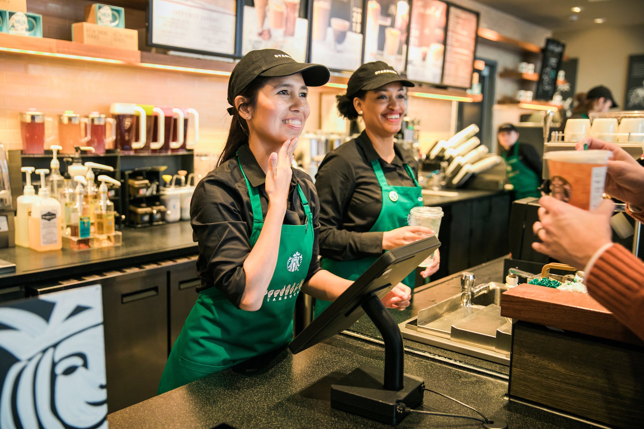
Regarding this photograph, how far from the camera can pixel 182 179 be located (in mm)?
3484

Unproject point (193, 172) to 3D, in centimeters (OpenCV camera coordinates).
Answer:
(-88, -29, 363)

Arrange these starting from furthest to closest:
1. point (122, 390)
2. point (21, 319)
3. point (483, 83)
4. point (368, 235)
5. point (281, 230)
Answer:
1. point (483, 83)
2. point (122, 390)
3. point (368, 235)
4. point (281, 230)
5. point (21, 319)

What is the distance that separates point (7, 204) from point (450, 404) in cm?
236

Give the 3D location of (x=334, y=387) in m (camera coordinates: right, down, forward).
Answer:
(0.03, 0.39, 1.18)

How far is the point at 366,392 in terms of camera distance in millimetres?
1157

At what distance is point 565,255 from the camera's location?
87 centimetres

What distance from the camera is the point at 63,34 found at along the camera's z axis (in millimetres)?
3090

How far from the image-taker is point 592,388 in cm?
113

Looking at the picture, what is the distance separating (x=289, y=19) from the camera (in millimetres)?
3988

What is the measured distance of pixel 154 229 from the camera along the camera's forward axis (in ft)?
10.4

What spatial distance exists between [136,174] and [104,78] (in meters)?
0.64

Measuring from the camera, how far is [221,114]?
404 cm

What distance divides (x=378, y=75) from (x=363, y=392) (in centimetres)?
151

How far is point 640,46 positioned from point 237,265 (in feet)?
30.4

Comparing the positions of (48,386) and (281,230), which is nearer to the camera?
(48,386)

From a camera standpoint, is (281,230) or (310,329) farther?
(281,230)

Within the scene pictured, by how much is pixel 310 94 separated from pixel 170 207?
1.90 m

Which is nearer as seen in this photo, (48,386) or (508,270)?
(48,386)

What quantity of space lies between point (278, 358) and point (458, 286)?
3.31 ft

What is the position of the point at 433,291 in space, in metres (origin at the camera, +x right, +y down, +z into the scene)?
(0.45, 0.31, 2.11)

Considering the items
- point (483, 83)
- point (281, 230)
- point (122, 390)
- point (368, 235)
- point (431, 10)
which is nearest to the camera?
point (281, 230)

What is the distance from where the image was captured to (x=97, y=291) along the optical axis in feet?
2.73
